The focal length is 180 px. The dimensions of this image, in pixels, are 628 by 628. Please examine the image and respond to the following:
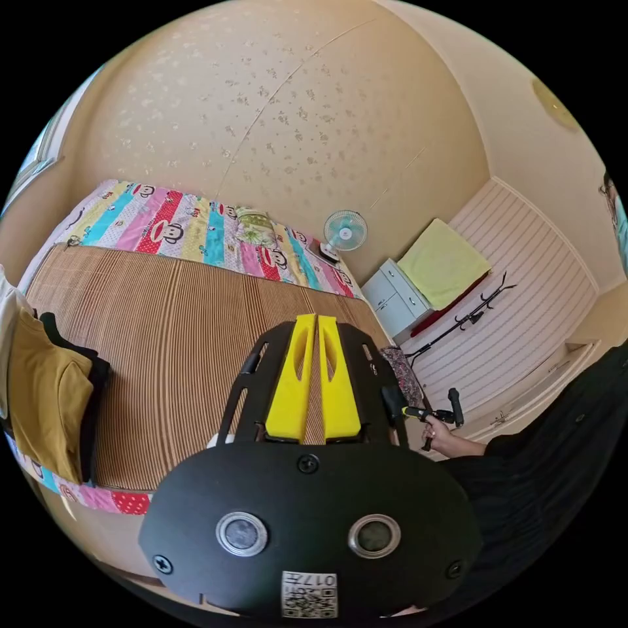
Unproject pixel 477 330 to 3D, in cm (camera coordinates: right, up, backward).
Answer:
(195.5, -12.7, -175.3)

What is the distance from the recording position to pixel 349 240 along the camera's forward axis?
4.806 ft

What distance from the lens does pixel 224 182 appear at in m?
0.997

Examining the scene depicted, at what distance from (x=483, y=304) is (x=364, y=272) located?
1.584 m

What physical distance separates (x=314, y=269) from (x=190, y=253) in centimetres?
85.2

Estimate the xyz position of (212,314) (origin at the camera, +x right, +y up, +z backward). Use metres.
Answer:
(-0.383, 0.022, -0.609)

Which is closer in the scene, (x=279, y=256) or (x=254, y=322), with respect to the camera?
(x=254, y=322)

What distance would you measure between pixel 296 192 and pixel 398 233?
1.403 m

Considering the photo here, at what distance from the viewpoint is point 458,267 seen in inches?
68.56

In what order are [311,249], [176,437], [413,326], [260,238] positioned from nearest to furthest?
[176,437], [260,238], [311,249], [413,326]

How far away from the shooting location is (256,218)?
45.30 inches

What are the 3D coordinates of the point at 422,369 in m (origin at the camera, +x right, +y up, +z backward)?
(1.467, -0.696, -2.292)

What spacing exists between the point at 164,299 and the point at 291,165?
1267 millimetres

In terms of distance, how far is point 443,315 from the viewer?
79.79 inches

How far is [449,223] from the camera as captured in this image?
209.9cm

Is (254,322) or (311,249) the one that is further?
(311,249)

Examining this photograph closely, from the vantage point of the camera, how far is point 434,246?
1964mm

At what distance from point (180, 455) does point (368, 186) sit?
2.083 m

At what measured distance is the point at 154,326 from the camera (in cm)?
43.9

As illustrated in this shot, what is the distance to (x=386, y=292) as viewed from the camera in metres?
2.286

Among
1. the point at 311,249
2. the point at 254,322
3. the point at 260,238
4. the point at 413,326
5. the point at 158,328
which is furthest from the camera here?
the point at 413,326

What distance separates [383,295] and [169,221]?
7.636ft

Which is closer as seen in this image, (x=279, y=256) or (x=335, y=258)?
(x=279, y=256)
